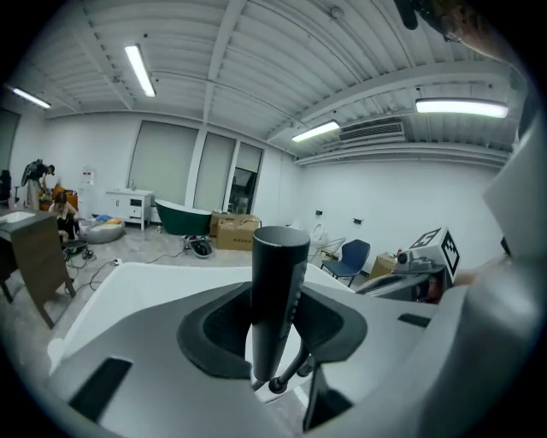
<question>Estimate the distance between the camera and point [167, 243].</question>
<answer>2.0 metres</answer>
<question>Please compute the straight-line distance between point [380, 150] and point [179, 122].</question>
<answer>4.6 metres</answer>
<question>Report the depth value at point [330, 163].</question>
<answer>3.4 metres</answer>
<question>Tell me the distance between the camera and point [198, 129].</question>
<answer>2.7 metres</answer>
<question>Which lies at a shorter distance from the camera: point [221, 148] or point [380, 150]?</question>
<answer>point [380, 150]</answer>
<question>Depth to point [157, 236], please.</question>
<answer>2.1 metres</answer>
<question>From the camera, how far is point [179, 122]?</question>
<answer>2.3 metres</answer>
